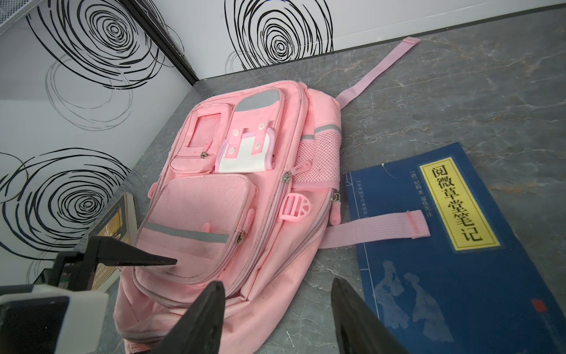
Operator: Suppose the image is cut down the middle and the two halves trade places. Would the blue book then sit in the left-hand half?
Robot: yes
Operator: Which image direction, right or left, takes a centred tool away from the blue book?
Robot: left
